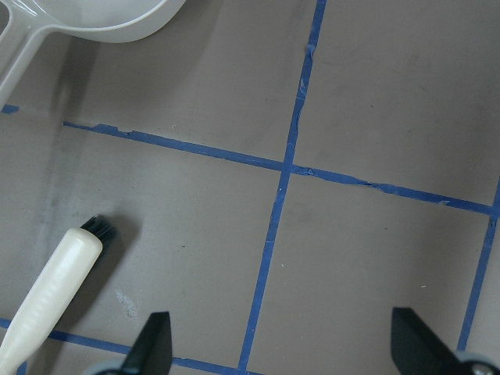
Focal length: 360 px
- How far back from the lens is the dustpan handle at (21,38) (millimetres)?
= 331
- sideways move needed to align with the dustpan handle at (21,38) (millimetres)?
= left: 223
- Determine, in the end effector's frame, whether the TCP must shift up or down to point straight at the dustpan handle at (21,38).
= up
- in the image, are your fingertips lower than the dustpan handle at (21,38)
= yes
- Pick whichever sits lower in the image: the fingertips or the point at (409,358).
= the point at (409,358)
